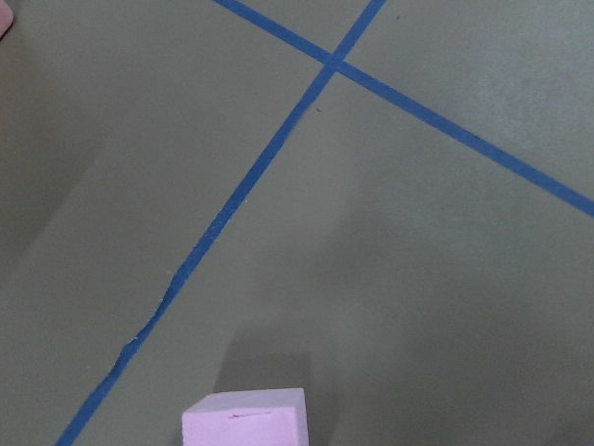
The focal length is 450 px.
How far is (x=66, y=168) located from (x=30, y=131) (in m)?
0.046

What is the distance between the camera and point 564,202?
0.303 meters

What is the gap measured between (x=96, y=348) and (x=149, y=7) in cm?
26.8

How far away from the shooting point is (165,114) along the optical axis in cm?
34.6

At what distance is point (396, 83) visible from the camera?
332 mm

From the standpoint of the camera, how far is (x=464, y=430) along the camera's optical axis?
0.928ft

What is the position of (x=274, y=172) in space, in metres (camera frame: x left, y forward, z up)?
(0.017, 0.328, 0.037)

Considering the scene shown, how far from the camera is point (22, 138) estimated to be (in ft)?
1.163

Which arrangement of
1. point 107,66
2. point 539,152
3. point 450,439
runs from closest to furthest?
point 450,439 → point 539,152 → point 107,66

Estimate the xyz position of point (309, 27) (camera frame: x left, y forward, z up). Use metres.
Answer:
(-0.009, 0.348, 0.150)

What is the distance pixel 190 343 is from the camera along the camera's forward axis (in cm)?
31.0

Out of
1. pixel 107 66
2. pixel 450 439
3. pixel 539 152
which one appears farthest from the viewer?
pixel 107 66

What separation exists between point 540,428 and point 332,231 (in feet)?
0.592

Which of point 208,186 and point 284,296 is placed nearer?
point 284,296

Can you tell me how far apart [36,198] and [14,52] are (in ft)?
0.424

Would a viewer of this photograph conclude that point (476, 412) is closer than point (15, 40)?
Yes

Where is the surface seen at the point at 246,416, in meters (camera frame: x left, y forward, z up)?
(0.027, 0.239, -0.103)

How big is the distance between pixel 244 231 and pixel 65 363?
156 millimetres

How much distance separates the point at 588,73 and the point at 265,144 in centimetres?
23.6

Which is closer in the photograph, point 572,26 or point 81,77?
point 572,26

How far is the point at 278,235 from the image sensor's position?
319 mm

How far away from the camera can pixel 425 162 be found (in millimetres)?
318

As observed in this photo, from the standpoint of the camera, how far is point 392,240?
0.310 metres
